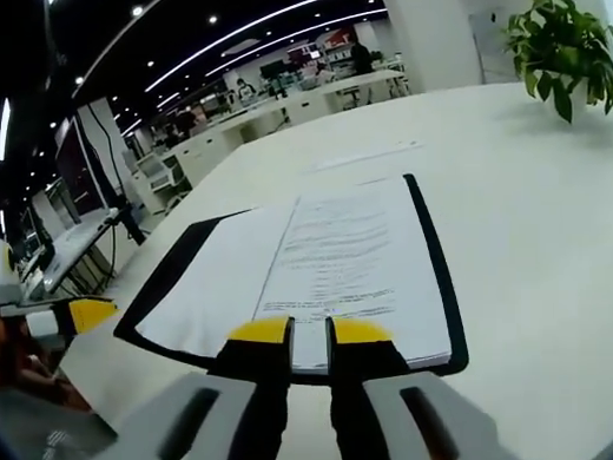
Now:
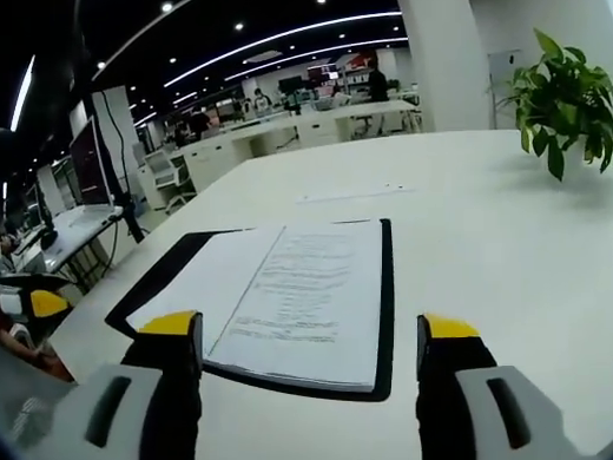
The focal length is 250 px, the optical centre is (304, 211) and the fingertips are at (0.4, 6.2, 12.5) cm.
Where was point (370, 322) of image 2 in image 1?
[428, 283]
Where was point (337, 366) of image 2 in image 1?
[405, 338]
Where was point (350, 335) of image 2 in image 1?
[410, 301]
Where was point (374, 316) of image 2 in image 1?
[430, 276]
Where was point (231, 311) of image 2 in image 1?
[257, 298]
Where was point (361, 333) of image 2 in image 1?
[421, 296]
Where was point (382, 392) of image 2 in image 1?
[459, 360]
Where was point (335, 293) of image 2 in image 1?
[376, 256]
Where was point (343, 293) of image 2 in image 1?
[386, 255]
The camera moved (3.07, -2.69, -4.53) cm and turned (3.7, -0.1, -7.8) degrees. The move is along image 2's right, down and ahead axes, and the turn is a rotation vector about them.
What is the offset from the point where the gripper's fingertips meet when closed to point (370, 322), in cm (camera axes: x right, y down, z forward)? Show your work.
In image 1: (428, 283)
Lens distortion: too large to triangulate
Depth by eye ~ 23.9 cm
Right of the camera ~ 7.0 cm
Down from the camera ~ 11.8 cm
Offset = (right, down, depth) - fingertips = (7.0, 11.8, 23.9) - (0.4, 6.2, 12.5) = (6.6, 5.6, 11.4) cm
Would the fingertips close on that exact spot? no
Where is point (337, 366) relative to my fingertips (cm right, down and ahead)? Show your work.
In image 1: (405, 338)
Lens distortion: too large to triangulate
Depth by eye ~ 20.1 cm
Right of the camera ~ 3.1 cm
Down from the camera ~ 14.6 cm
Offset = (right, down, depth) - fingertips = (3.1, 14.6, 20.1) - (0.4, 6.2, 12.5) = (2.7, 8.4, 7.6) cm
Would the fingertips close on that exact spot? no
